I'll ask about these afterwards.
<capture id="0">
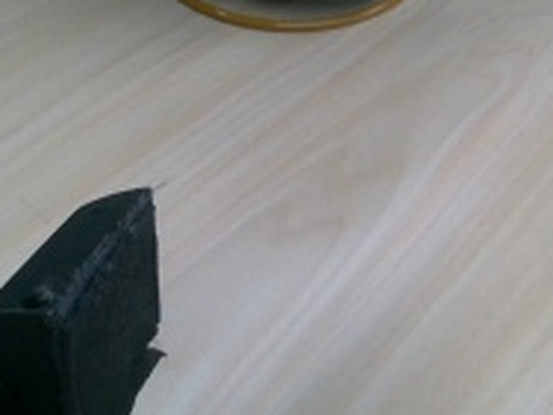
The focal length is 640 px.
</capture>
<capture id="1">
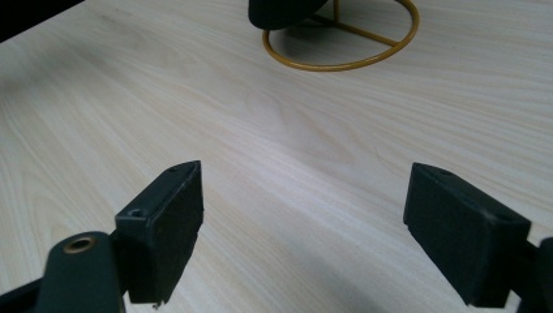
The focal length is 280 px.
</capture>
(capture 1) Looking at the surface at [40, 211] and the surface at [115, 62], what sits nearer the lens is the surface at [40, 211].
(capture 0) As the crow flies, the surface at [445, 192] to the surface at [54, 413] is 21.6 cm.
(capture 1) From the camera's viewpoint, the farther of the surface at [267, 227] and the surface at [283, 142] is the surface at [283, 142].
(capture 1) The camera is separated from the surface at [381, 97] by 22.4 cm.
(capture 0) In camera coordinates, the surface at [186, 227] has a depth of 25.2 cm.
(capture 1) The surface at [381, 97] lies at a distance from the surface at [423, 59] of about 5.9 cm.
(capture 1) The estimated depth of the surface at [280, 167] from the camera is 20.0 cm.
